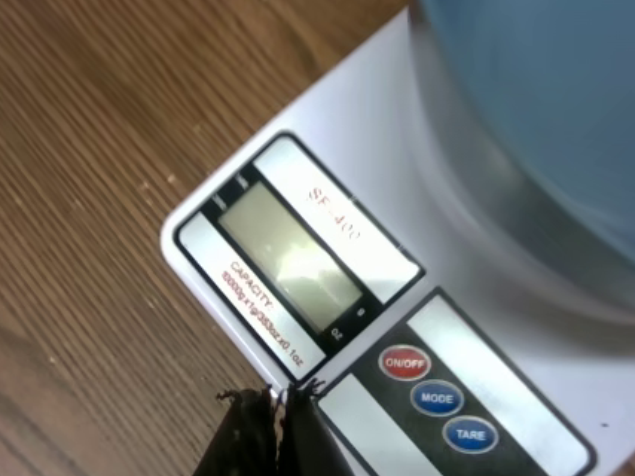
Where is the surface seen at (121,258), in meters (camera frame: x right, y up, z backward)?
(-0.074, -0.008, -0.177)

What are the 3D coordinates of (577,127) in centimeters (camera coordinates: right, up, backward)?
(7.9, 3.4, -15.3)

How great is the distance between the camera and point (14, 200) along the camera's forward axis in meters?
0.182

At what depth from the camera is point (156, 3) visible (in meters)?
0.200

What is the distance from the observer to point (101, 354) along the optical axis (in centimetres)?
17.0

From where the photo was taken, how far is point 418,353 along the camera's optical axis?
154 millimetres

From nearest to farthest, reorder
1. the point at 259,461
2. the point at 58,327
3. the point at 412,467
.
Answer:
the point at 259,461 < the point at 412,467 < the point at 58,327

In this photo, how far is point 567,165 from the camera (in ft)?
0.493

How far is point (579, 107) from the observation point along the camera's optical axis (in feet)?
0.504

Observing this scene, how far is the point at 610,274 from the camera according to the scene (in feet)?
0.286

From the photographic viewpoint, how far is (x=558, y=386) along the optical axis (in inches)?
5.90

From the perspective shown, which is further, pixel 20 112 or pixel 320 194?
pixel 20 112

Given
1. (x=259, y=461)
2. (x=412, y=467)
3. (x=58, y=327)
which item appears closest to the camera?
(x=259, y=461)

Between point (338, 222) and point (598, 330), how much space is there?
8.6 centimetres

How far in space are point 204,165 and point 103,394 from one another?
9.2 cm

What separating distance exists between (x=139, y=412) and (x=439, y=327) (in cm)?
10.7

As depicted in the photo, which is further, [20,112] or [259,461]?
[20,112]

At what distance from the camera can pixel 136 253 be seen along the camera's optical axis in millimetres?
178

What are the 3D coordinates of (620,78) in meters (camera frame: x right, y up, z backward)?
(0.094, 0.050, -0.155)

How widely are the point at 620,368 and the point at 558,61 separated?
0.095 m

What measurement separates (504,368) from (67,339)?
0.494ft

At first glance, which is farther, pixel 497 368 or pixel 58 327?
pixel 58 327

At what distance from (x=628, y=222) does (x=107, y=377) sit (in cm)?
17.7
